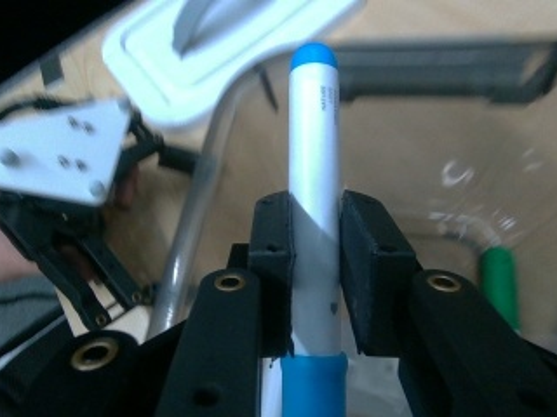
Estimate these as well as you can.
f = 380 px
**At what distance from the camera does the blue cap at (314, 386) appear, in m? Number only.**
0.08

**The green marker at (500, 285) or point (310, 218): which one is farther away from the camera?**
green marker at (500, 285)

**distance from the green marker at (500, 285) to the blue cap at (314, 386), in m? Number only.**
0.17

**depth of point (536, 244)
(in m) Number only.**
0.23

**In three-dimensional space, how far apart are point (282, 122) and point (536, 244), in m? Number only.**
0.17

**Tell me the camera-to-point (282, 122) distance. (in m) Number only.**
0.18

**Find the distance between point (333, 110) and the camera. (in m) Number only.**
0.11

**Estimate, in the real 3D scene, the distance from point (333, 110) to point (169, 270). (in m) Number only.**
0.08

